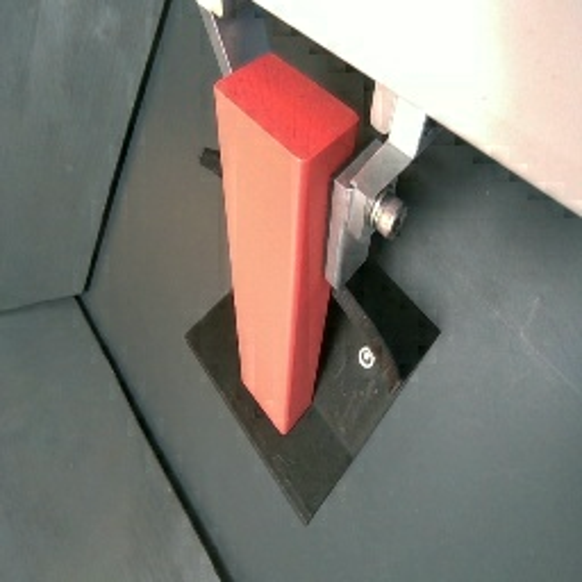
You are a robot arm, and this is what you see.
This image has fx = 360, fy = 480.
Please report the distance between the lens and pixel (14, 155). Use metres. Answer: 0.312 m from the camera.
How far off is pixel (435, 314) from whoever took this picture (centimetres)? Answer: Roughly 18.9 cm from the viewpoint.
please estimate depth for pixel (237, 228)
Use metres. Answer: Pixel (237, 228) sits about 0.142 m away.
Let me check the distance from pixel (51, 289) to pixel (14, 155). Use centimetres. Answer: That's roughly 10.6 cm.
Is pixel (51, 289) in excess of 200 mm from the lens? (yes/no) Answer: yes
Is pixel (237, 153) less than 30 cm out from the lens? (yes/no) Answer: yes
